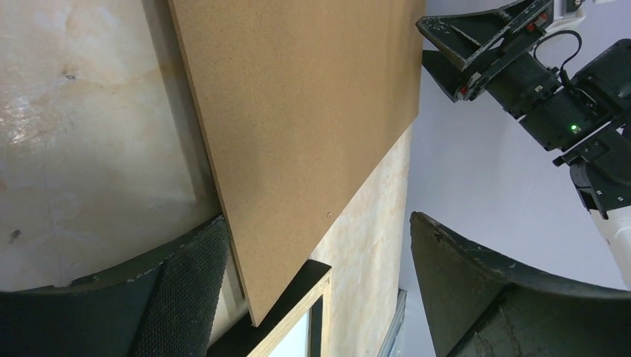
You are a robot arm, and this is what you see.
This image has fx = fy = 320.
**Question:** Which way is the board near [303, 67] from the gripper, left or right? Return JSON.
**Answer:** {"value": "left"}

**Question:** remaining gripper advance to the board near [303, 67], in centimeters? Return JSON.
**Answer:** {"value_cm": 9.0}

